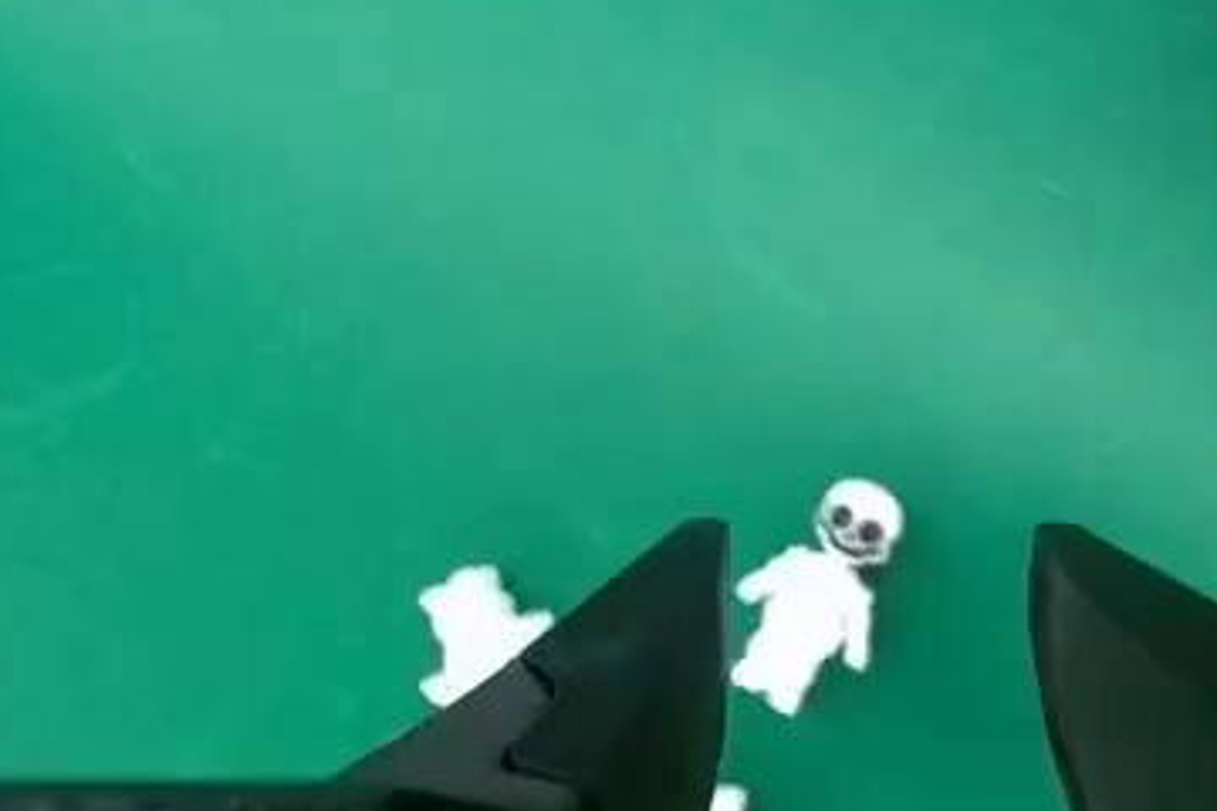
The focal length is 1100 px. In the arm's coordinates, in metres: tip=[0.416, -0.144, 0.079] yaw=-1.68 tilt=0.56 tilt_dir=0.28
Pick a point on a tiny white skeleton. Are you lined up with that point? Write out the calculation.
Tiny white skeleton: at (813, 596)
Spot straight below the gripper: (936, 562)
Offset right in the image ~ -0.018 m
Offset up in the image ~ -0.005 m
Image right, in the arm's axes = (cos(yaw), sin(yaw)) = (cos(-1.68), sin(-1.68)) = (-0.109, -0.994)
Image up, in the arm's axes = (-sin(yaw), cos(yaw)) = (0.994, -0.109)
Move = offset right * image right + offset up * image up = -0.018 * (-0.109, -0.994) + (-0.005) * (0.994, -0.109) = (-0.003, 0.018) m
New position = tip + move = (0.416, -0.144) + (-0.003, 0.018) = (0.413, -0.126) m
Length of the move = sqrt((-0.003)**2 + 0.018**2) = 0.018 m
Lined up (within 0.02 m)? 0.018 < 0.02, so yes
